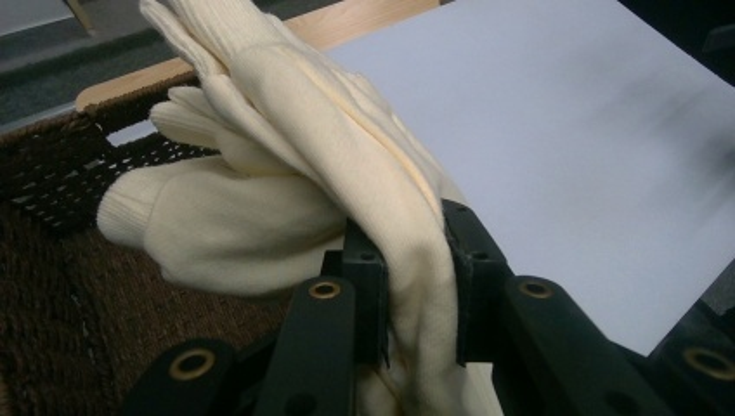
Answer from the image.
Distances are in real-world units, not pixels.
Any idea how far point 548,35 is from point 175,264?
63.3 cm
what is distance of point 32,103 to the camera
113.5 cm
What is the distance between the camera and point 311,238?
10.9 cm
From the viewpoint of this shot, is point 175,264 under 4.6 cm away? Return a boolean.
false
From the camera's point of view, is point 103,23 or point 416,33 farther away?
point 103,23
What is the distance between the camera and point 548,35?
57.0 cm
Along the viewing direction, how far away is point 364,120?
9.2 cm
